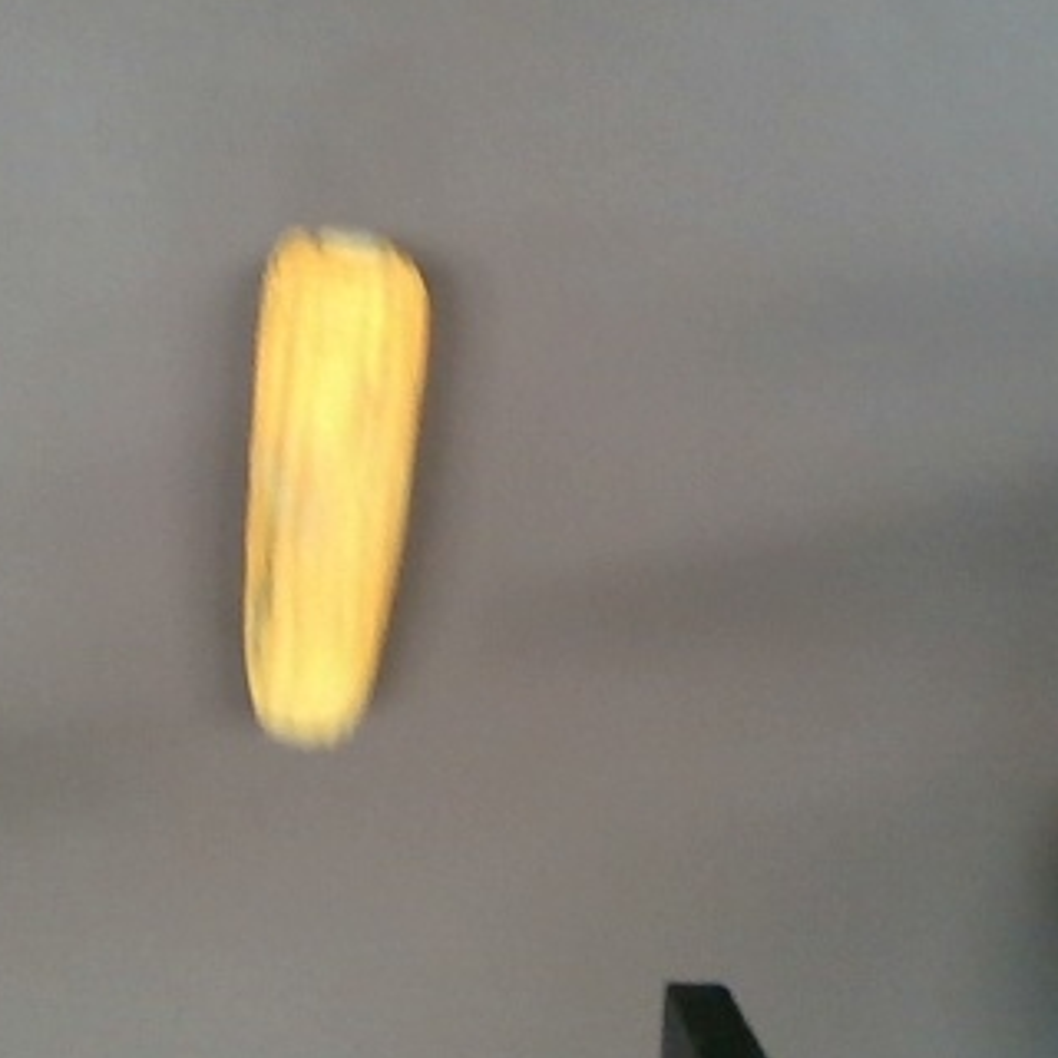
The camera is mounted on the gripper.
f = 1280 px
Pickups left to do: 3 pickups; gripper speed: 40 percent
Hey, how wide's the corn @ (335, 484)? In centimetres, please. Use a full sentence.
A gripper closing on the corn @ (335, 484) needs an opening of about 4.9 cm.
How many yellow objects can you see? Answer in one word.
One
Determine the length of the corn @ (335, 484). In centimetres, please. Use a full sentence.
The actual length of the corn @ (335, 484) is close to 16.1 cm.
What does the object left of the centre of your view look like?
An ear of corn
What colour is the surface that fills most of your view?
The surface is grey.
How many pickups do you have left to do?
I have 3 pickups left to do.
